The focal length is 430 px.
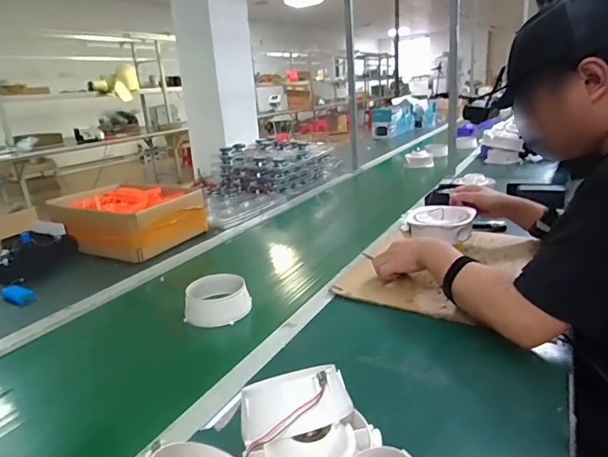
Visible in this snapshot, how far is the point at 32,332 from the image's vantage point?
0.769 m

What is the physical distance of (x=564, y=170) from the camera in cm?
156.8

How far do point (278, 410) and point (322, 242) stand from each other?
4.932 feet

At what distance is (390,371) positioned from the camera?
594 mm

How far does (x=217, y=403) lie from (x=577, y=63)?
2.370 ft

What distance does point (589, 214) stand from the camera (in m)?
0.660

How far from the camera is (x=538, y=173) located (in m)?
1.630

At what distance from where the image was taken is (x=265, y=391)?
44.3cm

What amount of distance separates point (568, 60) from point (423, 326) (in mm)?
471

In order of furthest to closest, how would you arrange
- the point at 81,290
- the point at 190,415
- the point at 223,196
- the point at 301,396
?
the point at 223,196, the point at 81,290, the point at 190,415, the point at 301,396

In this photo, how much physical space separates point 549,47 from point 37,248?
1185mm

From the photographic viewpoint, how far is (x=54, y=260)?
1.065 m

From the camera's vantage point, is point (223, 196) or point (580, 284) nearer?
point (580, 284)

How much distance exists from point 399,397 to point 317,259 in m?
1.392

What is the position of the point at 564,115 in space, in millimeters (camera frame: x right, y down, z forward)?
(441, -190, 718)

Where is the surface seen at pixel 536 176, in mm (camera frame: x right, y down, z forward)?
(891, -199, 1627)

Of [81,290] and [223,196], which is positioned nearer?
[81,290]

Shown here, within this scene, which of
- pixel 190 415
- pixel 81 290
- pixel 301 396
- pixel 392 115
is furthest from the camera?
pixel 392 115

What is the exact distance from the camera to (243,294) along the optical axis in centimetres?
81.3

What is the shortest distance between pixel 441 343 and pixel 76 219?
36.16 inches

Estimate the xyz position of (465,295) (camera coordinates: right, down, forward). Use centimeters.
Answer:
(24.9, 10.4, 65.5)

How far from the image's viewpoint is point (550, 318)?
564 millimetres

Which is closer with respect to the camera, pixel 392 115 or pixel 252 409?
pixel 252 409
